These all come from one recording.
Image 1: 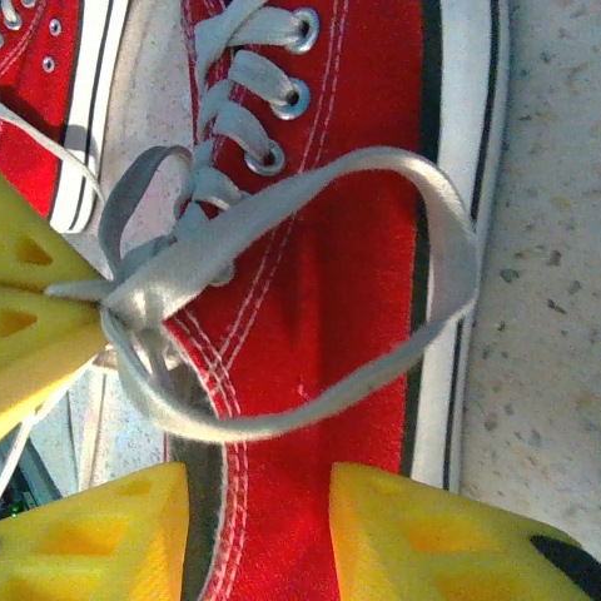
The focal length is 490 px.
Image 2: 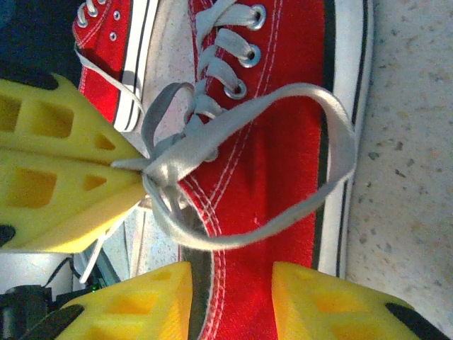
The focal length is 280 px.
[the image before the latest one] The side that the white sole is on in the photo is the left.
